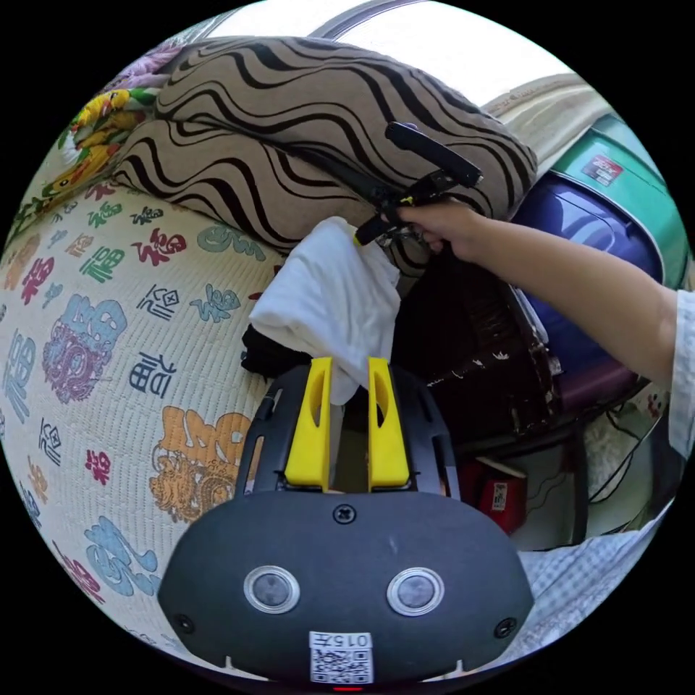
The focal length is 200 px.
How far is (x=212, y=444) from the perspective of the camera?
0.230 m

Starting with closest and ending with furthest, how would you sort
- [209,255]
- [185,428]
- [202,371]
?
[185,428]
[202,371]
[209,255]

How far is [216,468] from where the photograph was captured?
218 millimetres

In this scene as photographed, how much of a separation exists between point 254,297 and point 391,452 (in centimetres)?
38.9

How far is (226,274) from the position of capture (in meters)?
0.344

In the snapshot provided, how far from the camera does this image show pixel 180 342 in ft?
0.824

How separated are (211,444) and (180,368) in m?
0.119

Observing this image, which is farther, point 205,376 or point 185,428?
point 205,376

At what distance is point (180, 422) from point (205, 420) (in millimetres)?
38

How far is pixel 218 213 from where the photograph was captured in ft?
1.194

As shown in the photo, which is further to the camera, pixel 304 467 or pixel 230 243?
pixel 230 243

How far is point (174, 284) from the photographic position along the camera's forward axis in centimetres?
27.0

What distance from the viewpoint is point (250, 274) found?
0.379 metres

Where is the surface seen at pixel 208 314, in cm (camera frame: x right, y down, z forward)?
(-24.1, -6.9, 29.7)

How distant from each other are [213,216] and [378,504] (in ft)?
1.999

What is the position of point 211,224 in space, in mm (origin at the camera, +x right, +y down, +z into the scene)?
(-330, -311, 361)

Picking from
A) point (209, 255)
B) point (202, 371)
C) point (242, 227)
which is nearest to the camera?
point (202, 371)

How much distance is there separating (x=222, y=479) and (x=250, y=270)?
392mm

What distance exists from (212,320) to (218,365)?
0.083m

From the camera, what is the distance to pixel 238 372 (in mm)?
296

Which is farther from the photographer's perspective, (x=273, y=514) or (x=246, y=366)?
(x=246, y=366)

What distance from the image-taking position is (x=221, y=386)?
271 mm

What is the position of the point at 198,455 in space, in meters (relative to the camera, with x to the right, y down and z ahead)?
(-0.206, 0.138, 0.212)
